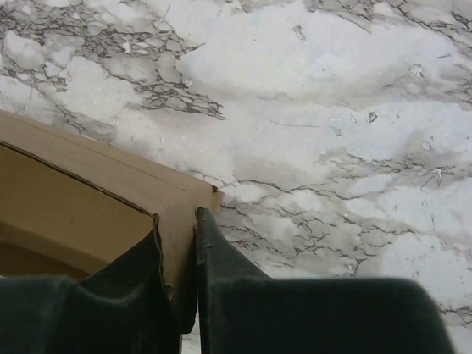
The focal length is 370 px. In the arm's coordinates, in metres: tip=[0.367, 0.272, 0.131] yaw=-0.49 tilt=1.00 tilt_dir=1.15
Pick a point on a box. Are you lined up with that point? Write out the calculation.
Box: at (38, 202)
Going straight down, the gripper lands at: (215, 214)
Gap right in the picture ≈ -0.125 m
Gap up in the picture ≈ 0.009 m
Picture right, in the arm's axes = (cos(yaw), sin(yaw)) = (cos(-0.49), sin(-0.49)) = (0.882, -0.471)
Picture up, in the arm's axes = (-sin(yaw), cos(yaw)) = (0.471, 0.882)
Move = gap right × picture right + gap up × picture up = -0.125 × (0.882, -0.471) + 0.009 × (0.471, 0.882) = (-0.106, 0.067) m
New position = tip + move = (0.367, 0.272) + (-0.106, 0.067) = (0.261, 0.339) m
Length of the move = √((-0.106)² + 0.067²) = 0.125 m
Lined up (within 0.02 m)? 0.125 ≥ 0.02, so no
